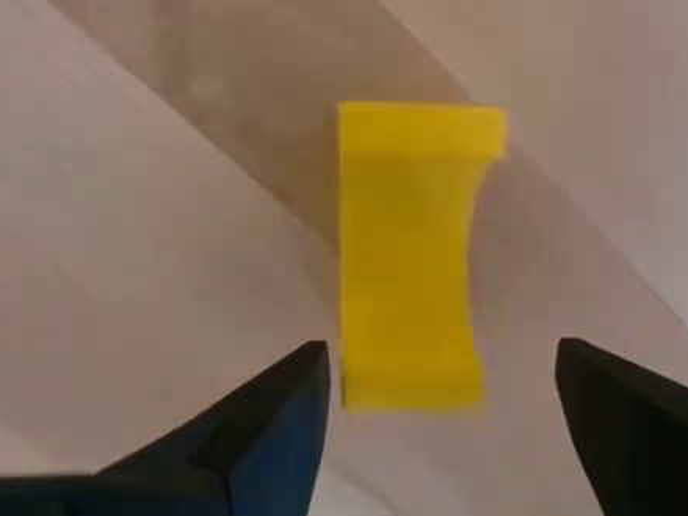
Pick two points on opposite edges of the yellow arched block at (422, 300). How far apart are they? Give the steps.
True size ≈ 5.9 cm
Endpoints: (422, 104), (422, 410)
Size in the image = 410 - 104 = 306 px
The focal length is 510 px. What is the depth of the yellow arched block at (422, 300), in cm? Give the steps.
Distance = focal length * true size / size in the image = 510 * 5.9 / 306 = 9.8 cm
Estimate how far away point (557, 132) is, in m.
0.115
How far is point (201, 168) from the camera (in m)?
0.113
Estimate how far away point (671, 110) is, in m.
0.115
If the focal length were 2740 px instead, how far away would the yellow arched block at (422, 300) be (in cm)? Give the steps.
Distance = focal length * true size / size in the image = 2740 * 5.9 / 306 = 52.8 cm
